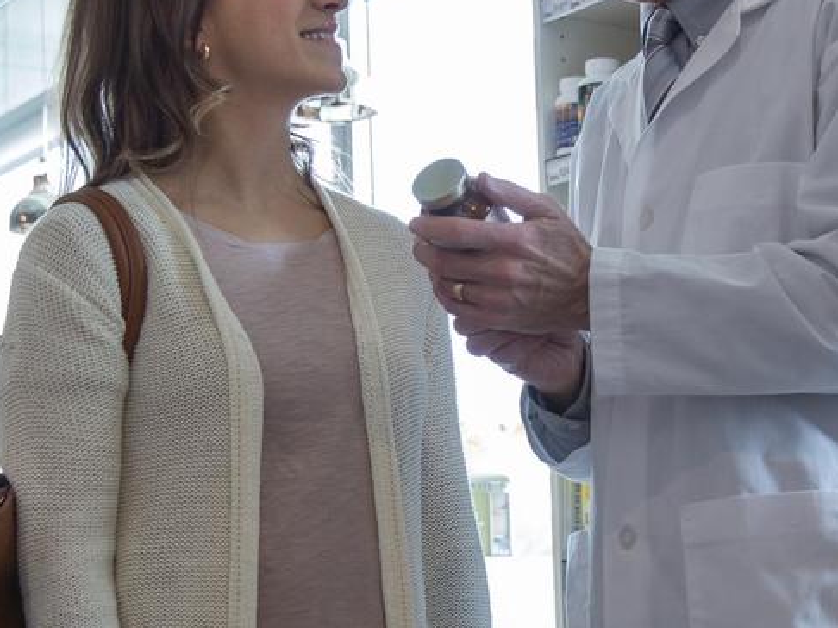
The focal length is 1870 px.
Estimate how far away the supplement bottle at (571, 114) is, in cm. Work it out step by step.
Endpoints: (574, 76), (562, 154)
Physical size ≈ 14.4 cm
Apparent size = √((574 - 562)² + (154 - 76)²) = 79 px
Distance from the camera = focal length × physical size / apparent size = 1870 × 14.4 / 79 = 340.9 cm
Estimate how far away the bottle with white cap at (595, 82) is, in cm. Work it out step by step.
Endpoints: (618, 60), (580, 118)
Physical size ≈ 12.5 cm
Apparent size = √((618 - 580)² + (118 - 60)²) = 69 px
Distance from the camera = focal length × physical size / apparent size = 1870 × 12.5 / 69 = 338.8 cm
